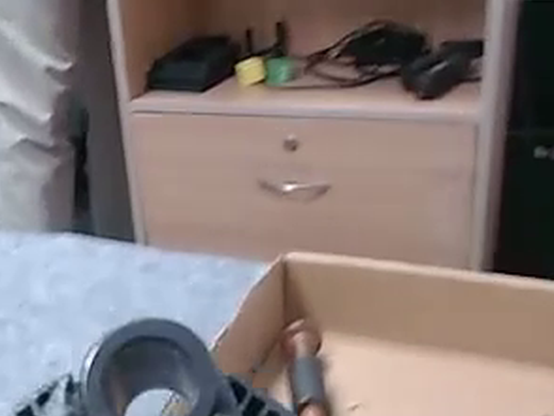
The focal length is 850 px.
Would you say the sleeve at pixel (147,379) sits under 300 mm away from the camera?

Yes.

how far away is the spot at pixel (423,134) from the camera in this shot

1133 mm.

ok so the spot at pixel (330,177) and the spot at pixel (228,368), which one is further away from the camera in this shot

The spot at pixel (330,177).

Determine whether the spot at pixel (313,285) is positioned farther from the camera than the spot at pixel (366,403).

Yes.

